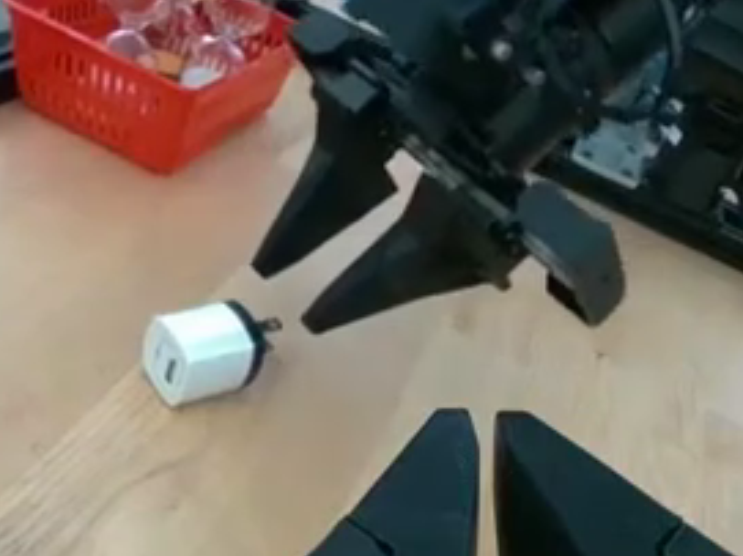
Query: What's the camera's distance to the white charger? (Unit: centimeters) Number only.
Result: 32
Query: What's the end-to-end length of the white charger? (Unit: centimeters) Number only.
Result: 5
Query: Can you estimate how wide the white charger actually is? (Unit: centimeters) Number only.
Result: 3
